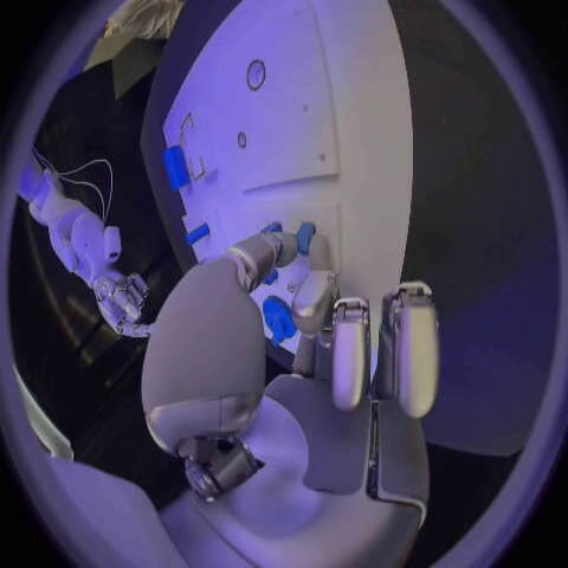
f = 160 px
Out of the point at x=367, y=271 and the point at x=163, y=223, which one is the farther away? Return JSON.

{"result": "point at x=163, y=223"}

i need the depth for the point at x=252, y=230
Give it in centimetres. A rough figure will do. Return JSON.

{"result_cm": 18}

what's the gap in depth from the point at x=266, y=198 to the point at x=169, y=168
Give it in centimetres. A rough figure will do. Return JSON.

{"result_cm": 4}

quick q: the point at x=393, y=218 under 5 cm from the cam? Return JSON.

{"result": false}

Tell me the distance between the camera and the point at x=197, y=155. Give it in centimetres. A rough figure will do. Return JSON.

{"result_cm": 16}

Quick check: how far is the point at x=393, y=218 from the point at x=197, y=155 (centimetres)? A rough figure will do. Return JSON.

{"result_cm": 22}

Please estimate how far the point at x=266, y=198 lies from the point at x=252, y=230. Give it in centimetres. A rough figure will do. Return JSON.

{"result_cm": 4}

